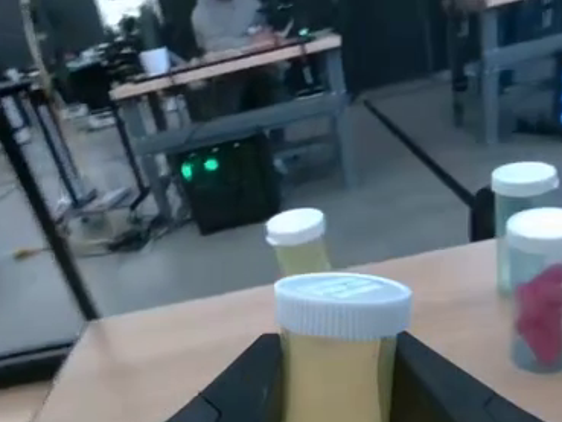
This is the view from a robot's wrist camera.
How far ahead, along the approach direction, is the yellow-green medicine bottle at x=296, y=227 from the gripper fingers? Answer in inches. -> 4.8 in.
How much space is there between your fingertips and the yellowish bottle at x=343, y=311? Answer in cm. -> 2.1 cm.
